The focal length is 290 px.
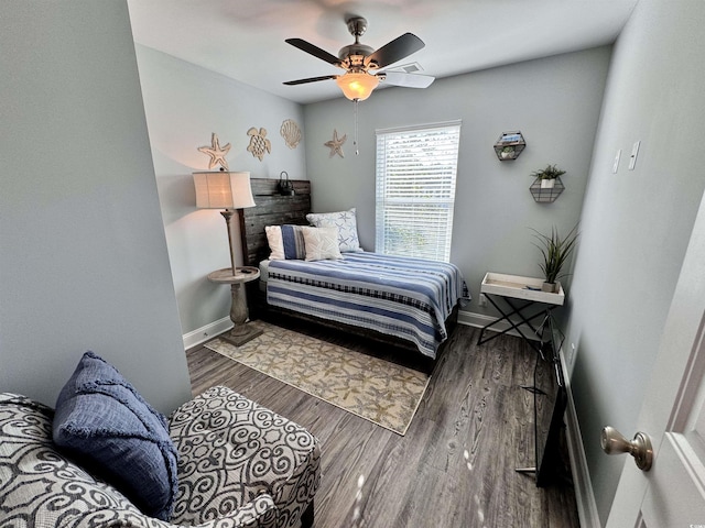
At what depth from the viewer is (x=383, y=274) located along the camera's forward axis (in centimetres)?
267

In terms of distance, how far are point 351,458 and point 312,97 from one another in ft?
12.0

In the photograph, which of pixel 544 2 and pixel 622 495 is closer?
pixel 622 495

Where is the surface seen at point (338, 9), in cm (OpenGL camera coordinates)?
(-8, 157, -180)

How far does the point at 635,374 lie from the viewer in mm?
1046

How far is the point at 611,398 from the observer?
1.23m

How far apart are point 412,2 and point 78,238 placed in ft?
6.94

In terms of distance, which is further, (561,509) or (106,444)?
(561,509)

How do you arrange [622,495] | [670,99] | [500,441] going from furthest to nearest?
[500,441] > [670,99] > [622,495]

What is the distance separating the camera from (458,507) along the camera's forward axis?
136 cm

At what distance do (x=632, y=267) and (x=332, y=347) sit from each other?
2197 mm

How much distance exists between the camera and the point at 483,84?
277 cm

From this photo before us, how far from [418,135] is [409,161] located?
0.90ft

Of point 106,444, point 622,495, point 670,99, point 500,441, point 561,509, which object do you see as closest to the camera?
point 622,495

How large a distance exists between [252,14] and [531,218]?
2.77 meters

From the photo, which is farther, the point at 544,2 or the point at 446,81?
the point at 446,81

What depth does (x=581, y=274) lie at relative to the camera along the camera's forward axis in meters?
2.20

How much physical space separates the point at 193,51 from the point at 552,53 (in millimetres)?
2942

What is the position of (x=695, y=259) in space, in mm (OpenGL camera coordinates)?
(588, 9, -499)

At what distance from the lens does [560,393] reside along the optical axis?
1315 mm

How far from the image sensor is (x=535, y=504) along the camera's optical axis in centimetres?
138

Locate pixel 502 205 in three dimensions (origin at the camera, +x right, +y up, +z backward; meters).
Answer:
(1.49, 0.58, -2.88)

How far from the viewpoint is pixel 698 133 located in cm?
87
